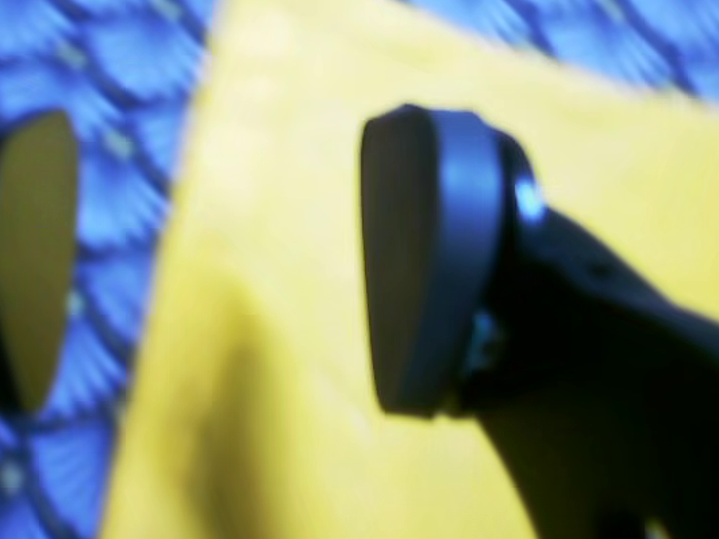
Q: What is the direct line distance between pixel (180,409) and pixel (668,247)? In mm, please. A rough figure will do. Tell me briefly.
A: 129 millimeters
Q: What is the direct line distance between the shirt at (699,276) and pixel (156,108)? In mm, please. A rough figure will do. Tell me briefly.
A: 144 millimeters
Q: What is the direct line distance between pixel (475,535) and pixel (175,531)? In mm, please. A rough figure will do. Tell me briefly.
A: 66 millimeters
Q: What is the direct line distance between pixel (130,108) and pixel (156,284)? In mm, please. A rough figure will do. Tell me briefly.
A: 47 millimeters
